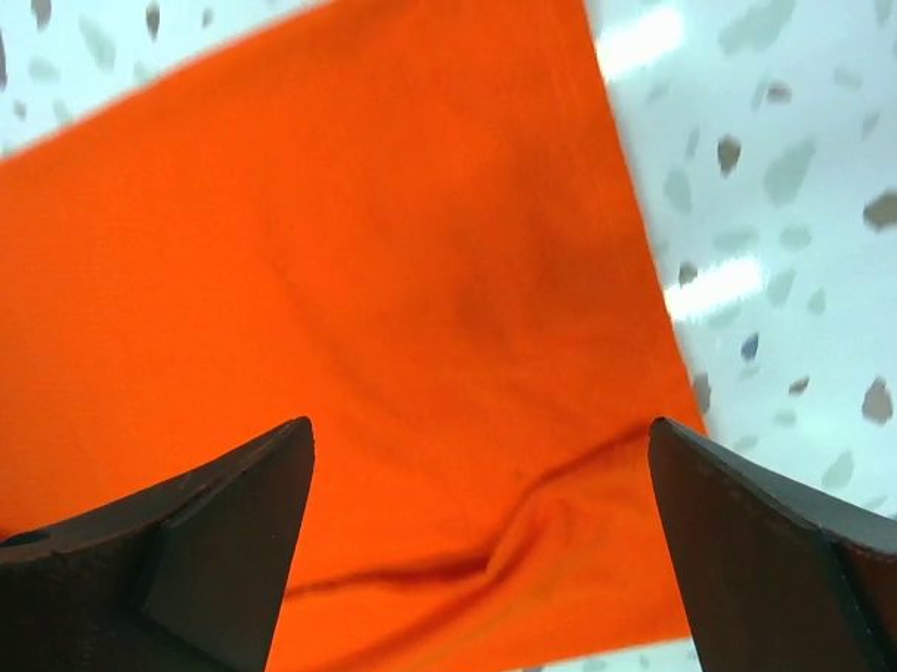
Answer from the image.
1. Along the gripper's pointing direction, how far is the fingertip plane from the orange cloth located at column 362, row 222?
5 in
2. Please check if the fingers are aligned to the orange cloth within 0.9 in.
no
